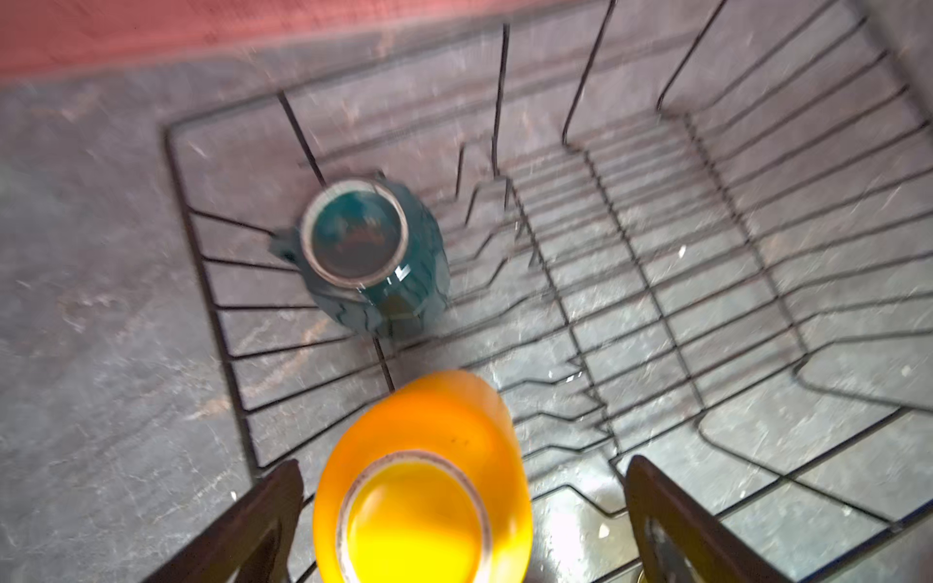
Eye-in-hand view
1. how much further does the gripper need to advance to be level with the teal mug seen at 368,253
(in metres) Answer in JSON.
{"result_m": 0.074}
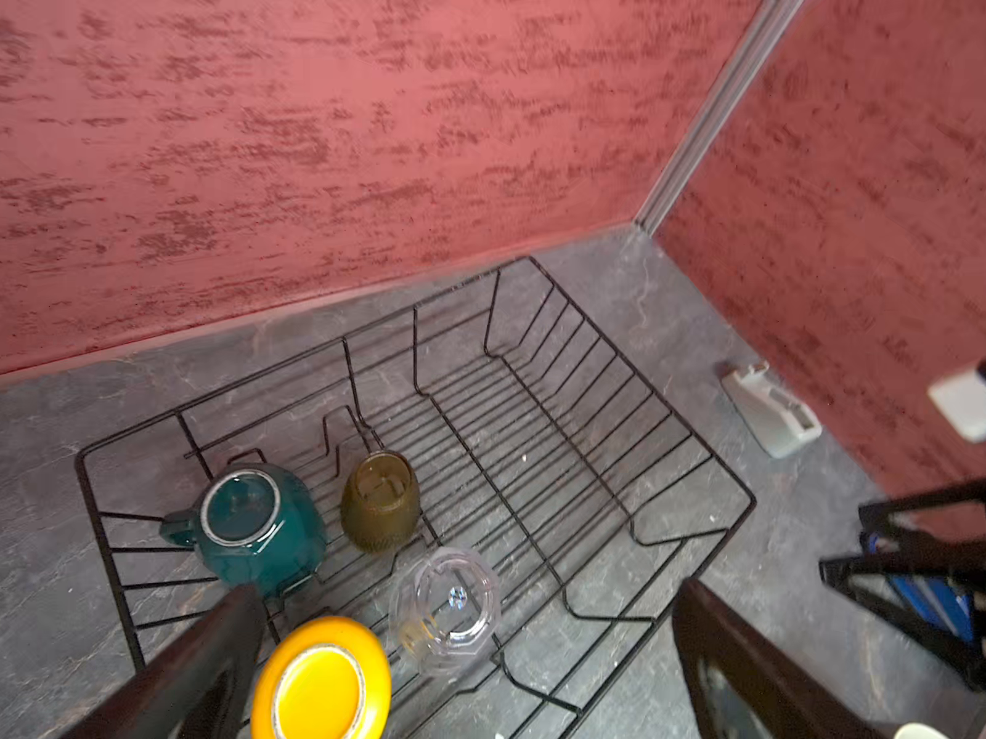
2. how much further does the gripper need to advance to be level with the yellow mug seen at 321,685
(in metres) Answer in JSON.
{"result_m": 0.075}
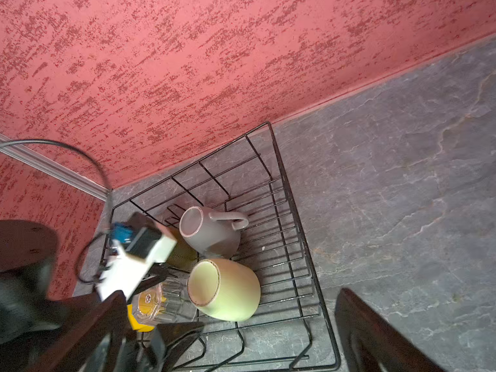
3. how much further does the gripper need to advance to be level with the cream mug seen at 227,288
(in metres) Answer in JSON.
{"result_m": 0.142}
